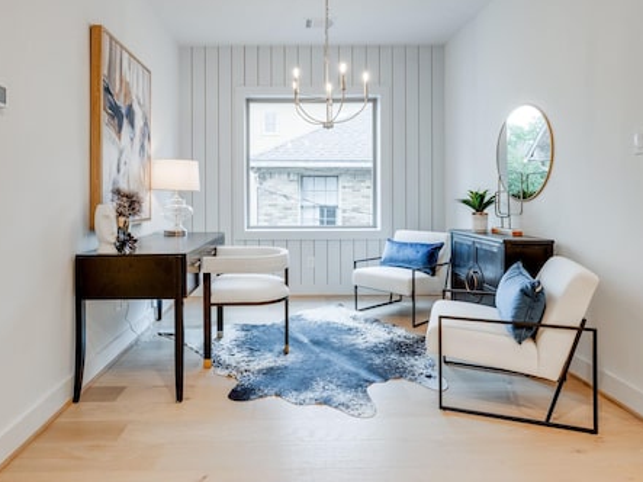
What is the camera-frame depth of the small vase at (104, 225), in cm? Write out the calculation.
Edges: (105, 203), (107, 253)
Physical span parallel to the image plane ≈ 26.8 cm
Span in the image = √((107 - 105)² + (253 - 203)²) = 50 px
Focal length ≈ 480 px
Depth = focal length × physical span / span in the image = 480 × 26.8 / 50 = 257.3 cm
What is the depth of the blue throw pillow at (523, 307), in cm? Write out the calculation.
Edges: (520, 261), (520, 344)
Physical span parallel to the image plane ≈ 40.1 cm
Span in the image = 344 - 261 = 83 px
Depth = focal length × physical span / span in the image = 480 × 40.1 / 83 = 231.9 cm
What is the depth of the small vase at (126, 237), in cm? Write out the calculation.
Edges: (128, 217), (125, 254)
Physical span parallel to the image plane ≈ 20.2 cm
Span in the image = √((128 - 125)² + (254 - 217)²) = 37 px
Depth = focal length × physical span / span in the image = 480 × 20.2 / 37 = 262.1 cm
